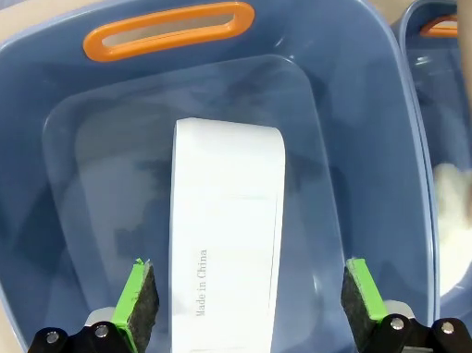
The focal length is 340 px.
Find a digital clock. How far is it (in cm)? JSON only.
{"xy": [227, 228], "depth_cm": 13.5}
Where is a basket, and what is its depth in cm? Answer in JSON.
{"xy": [23, 154], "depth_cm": 16.0}
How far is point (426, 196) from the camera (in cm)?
14.4
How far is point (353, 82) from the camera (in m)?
0.177
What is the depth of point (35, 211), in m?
0.163
